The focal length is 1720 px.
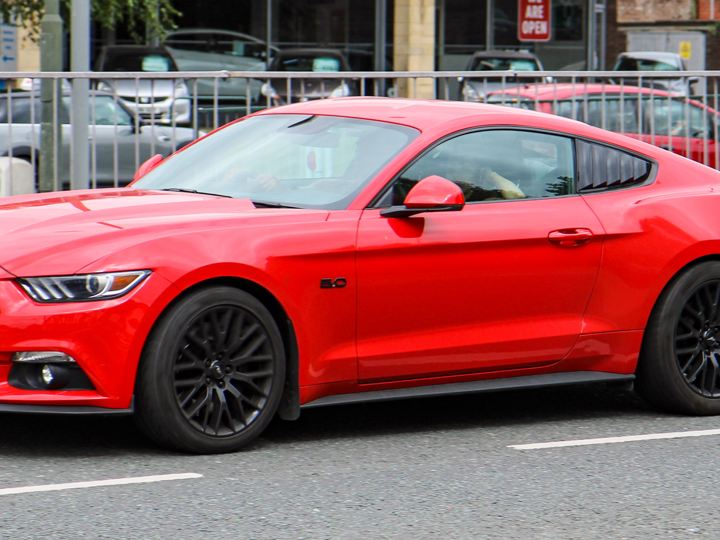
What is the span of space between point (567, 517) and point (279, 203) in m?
2.22

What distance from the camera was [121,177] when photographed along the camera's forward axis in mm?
10968

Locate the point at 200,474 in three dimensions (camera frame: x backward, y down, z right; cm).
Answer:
(-712, 85, -66)

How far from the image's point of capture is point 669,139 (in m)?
12.1

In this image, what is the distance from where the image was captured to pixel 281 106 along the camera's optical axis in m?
9.19

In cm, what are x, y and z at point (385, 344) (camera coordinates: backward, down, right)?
(-784, 34, 12)

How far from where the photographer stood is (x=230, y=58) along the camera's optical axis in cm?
4516

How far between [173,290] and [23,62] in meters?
35.6

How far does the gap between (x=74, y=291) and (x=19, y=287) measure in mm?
227

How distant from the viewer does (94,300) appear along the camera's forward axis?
282 inches

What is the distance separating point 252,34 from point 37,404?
40.8m

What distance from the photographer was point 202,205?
309 inches

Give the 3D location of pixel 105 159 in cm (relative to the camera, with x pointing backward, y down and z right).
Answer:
(-1099, -71, -163)

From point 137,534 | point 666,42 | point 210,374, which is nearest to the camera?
point 137,534

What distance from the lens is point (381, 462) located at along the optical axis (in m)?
7.57

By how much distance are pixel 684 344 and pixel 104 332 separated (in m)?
3.13

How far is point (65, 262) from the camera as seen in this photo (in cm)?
722

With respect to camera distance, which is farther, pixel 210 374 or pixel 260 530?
pixel 210 374

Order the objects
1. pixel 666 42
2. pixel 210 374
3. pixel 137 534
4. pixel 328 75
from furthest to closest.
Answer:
pixel 666 42, pixel 328 75, pixel 210 374, pixel 137 534

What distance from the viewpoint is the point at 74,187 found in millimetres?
10943

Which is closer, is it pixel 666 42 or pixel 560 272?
pixel 560 272

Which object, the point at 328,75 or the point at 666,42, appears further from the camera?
the point at 666,42

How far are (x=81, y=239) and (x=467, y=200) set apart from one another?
6.43ft
